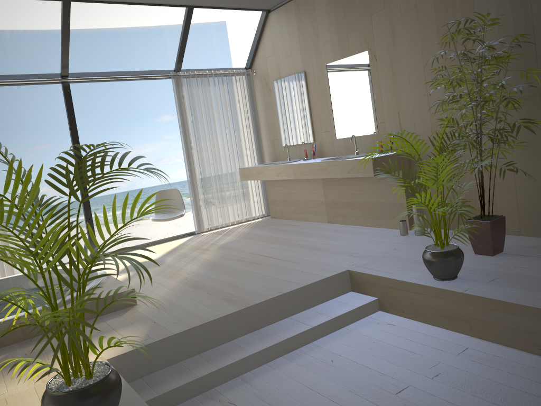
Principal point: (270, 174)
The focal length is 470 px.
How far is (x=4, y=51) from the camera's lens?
13977mm

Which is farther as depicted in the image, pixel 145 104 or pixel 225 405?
pixel 145 104

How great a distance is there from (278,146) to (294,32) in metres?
1.51

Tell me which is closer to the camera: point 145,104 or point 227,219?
point 227,219

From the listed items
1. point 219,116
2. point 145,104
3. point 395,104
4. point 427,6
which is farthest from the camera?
point 145,104

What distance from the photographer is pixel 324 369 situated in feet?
8.65

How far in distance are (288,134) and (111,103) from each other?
10.9 metres

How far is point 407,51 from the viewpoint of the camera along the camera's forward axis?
4.45 m

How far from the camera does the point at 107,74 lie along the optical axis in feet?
18.2

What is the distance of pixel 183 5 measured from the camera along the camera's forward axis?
5394 millimetres

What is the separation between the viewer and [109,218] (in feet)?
50.4

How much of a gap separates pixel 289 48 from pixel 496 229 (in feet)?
11.4

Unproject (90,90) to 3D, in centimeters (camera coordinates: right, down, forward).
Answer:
(-581, -274, 1511)

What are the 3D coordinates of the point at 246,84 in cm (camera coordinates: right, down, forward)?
(-33, -125, 649)

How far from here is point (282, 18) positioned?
589 centimetres

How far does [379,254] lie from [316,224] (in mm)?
1785

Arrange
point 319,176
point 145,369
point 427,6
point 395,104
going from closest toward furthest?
1. point 145,369
2. point 427,6
3. point 395,104
4. point 319,176

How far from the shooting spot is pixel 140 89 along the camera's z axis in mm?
15697

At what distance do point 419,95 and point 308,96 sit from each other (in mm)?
1621

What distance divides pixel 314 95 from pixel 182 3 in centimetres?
185

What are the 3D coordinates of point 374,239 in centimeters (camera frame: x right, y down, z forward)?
(98, 61, 443)

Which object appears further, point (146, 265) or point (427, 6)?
point (146, 265)

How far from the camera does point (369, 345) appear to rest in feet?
9.37
